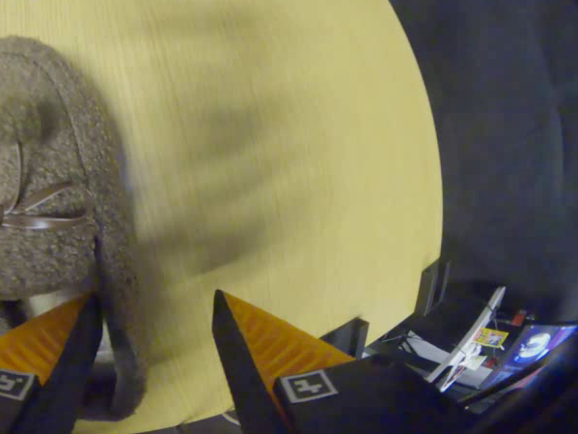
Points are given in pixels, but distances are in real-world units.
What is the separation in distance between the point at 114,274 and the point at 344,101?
0.234 meters

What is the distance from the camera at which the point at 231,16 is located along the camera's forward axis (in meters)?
0.193

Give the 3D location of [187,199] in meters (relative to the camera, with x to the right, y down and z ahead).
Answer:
(-0.063, -0.012, 0.191)

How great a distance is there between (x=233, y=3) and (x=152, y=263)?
0.231 m

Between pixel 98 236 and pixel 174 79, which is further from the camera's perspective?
pixel 174 79

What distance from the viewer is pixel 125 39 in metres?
0.153

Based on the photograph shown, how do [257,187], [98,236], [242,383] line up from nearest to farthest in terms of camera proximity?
1. [242,383]
2. [98,236]
3. [257,187]

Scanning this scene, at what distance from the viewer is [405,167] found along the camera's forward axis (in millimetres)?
315

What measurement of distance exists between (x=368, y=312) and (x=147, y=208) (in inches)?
10.07

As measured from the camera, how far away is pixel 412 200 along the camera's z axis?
1.076ft

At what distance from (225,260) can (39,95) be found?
0.163 m

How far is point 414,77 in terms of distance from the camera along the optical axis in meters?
0.323

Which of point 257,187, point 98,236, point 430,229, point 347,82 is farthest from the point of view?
point 430,229

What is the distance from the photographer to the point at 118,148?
0.533 feet

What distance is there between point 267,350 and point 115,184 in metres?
0.104

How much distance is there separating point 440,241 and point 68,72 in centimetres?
43.0

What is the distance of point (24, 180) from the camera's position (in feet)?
0.278

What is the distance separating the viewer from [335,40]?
0.823ft

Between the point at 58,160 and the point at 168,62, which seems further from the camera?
the point at 168,62

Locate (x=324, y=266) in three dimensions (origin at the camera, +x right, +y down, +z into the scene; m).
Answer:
(0.032, 0.047, 0.265)

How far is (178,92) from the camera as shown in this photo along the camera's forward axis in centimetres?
17.8

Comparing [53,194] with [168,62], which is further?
[168,62]

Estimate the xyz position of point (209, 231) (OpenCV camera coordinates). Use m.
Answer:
(-0.051, 0.011, 0.203)
